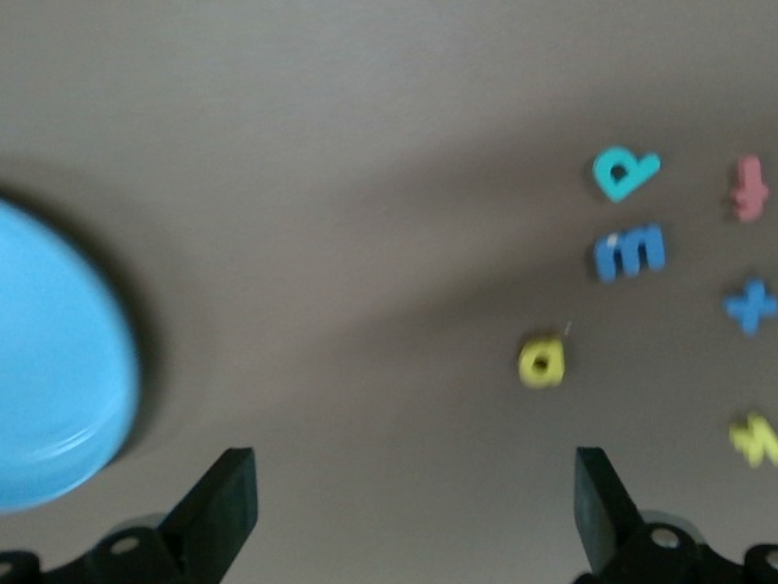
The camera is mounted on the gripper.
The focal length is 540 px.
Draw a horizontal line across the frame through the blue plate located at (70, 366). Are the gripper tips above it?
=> No.
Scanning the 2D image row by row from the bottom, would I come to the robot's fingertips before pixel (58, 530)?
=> No.
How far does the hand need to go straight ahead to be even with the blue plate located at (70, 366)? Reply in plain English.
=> Looking down the gripper's axis, the fingertips are behind the blue plate located at (70, 366) by 14.5 centimetres.
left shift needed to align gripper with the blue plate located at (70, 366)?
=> Yes
